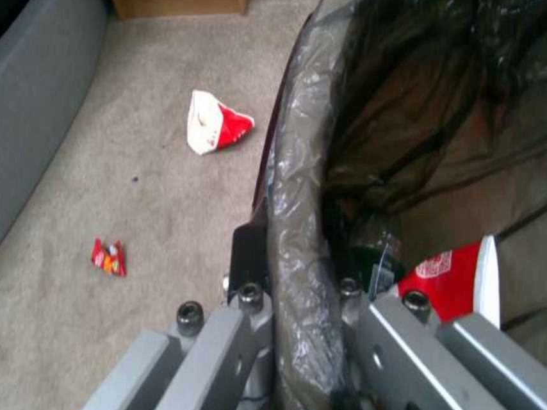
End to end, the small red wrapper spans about 6.7 cm.
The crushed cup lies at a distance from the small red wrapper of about 28.9 cm.
